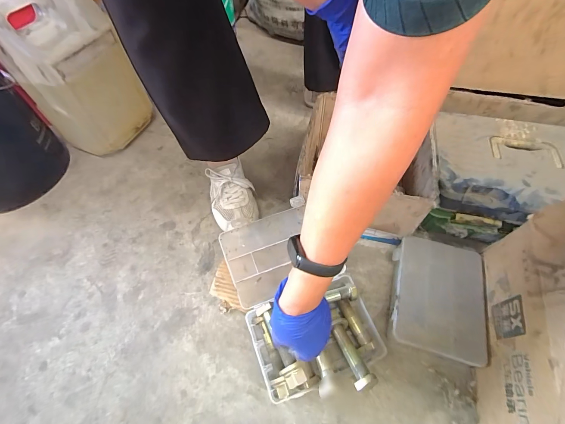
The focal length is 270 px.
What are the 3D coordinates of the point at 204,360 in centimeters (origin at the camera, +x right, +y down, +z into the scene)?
(-14.1, 27.0, 49.7)

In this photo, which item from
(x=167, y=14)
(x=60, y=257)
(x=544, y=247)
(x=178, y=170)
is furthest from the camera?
(x=178, y=170)

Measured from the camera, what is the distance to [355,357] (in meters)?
0.44

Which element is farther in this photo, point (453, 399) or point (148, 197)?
point (148, 197)

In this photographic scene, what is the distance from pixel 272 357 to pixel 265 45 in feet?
3.63

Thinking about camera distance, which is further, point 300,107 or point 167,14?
point 300,107

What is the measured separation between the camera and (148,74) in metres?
0.37

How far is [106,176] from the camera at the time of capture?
0.73m

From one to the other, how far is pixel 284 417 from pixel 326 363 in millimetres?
120

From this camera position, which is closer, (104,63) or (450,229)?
(450,229)

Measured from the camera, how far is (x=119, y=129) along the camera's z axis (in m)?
0.74

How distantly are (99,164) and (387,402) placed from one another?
0.87 m

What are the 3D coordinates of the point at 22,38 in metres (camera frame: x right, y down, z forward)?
(-0.510, -0.340, 0.536)

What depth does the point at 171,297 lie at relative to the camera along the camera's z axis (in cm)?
55.7

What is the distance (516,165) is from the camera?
51.6cm

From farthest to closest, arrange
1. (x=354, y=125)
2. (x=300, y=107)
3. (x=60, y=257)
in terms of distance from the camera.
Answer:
(x=300, y=107)
(x=60, y=257)
(x=354, y=125)

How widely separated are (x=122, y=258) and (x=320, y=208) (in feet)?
1.74

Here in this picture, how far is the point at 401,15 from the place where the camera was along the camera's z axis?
16.1 centimetres

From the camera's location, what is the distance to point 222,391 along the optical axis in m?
0.47

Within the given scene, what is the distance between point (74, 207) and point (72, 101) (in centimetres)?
25.2

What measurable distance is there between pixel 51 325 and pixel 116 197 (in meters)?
0.30

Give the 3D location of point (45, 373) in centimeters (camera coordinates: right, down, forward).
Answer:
(-42.7, 29.2, 49.3)

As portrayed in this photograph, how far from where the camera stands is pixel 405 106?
197mm
